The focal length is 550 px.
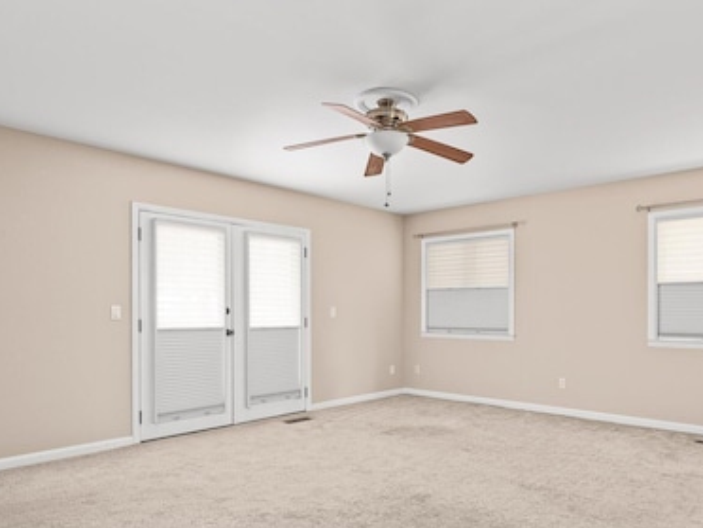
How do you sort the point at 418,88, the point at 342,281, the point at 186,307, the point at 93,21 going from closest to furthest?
the point at 93,21, the point at 418,88, the point at 186,307, the point at 342,281

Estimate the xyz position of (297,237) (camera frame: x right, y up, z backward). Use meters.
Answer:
(-0.61, 0.30, -6.74)

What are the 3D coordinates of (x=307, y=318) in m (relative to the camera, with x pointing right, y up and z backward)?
(-0.51, -0.69, -6.79)

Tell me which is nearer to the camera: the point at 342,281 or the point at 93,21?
the point at 93,21

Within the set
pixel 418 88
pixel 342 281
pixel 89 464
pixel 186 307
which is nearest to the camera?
pixel 418 88

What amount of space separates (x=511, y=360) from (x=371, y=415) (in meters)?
1.90

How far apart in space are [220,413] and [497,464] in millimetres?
3061

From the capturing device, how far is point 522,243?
6646mm

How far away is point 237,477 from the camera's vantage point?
4079 millimetres

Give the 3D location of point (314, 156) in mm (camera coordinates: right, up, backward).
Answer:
(-311, 982, -5201)

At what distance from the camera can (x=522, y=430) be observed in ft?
17.6

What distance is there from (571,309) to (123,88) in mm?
4917

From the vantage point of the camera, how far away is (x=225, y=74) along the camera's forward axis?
3524 millimetres

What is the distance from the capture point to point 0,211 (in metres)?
4.67

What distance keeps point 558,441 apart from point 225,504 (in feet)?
9.95

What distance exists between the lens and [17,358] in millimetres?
4657

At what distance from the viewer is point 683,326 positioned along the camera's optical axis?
520cm

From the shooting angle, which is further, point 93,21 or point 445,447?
point 445,447

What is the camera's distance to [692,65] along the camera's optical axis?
309 centimetres

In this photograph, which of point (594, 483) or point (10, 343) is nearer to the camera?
point (594, 483)

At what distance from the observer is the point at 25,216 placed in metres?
4.79

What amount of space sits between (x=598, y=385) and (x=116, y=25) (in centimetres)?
547

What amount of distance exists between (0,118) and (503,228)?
16.9ft
